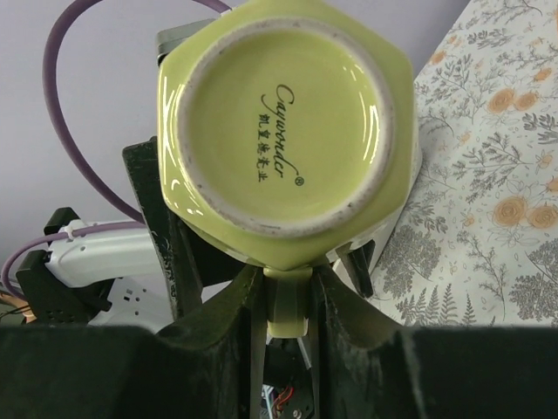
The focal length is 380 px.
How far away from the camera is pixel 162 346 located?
0.039 m

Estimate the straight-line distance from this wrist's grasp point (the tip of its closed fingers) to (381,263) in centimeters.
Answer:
46.6

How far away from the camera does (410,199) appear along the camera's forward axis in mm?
590

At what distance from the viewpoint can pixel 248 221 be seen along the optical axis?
7.7 centimetres

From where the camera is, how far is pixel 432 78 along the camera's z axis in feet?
2.251

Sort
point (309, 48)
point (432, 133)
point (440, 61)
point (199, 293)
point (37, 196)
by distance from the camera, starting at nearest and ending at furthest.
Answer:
point (309, 48)
point (199, 293)
point (432, 133)
point (440, 61)
point (37, 196)

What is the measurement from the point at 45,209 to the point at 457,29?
0.866 m

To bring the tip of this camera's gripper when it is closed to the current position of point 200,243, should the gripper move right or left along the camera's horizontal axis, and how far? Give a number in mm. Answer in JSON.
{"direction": "left", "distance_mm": 53}

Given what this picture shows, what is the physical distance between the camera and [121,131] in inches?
28.55

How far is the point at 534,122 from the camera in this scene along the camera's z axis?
45.6cm

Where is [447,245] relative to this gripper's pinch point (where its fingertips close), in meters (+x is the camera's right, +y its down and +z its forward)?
(0.218, 0.028, 0.338)

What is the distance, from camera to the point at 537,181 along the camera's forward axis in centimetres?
41.8

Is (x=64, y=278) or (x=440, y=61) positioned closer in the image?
(x=64, y=278)

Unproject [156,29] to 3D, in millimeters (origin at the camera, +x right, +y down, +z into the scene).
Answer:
(-213, -314, 664)

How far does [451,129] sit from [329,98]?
0.578m

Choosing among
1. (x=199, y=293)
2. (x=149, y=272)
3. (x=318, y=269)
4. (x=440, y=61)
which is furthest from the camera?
(x=440, y=61)

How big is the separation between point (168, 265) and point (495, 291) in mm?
365

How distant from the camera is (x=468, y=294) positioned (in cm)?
42.9

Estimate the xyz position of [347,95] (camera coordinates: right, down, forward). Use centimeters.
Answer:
(1.4, -2.3, 7.6)

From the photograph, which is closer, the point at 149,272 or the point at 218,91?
the point at 218,91

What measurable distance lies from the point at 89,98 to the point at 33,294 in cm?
40.5

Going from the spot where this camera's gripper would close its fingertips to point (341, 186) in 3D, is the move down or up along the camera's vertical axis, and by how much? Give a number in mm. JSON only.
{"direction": "up", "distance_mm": 25}

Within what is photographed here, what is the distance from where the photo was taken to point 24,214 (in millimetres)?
756

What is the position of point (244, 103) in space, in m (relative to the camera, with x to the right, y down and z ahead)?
(-0.007, -0.022, 0.077)

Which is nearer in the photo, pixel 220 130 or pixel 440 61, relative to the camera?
pixel 220 130

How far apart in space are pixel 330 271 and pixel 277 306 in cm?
2.2

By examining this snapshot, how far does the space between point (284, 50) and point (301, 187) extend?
2.8 cm
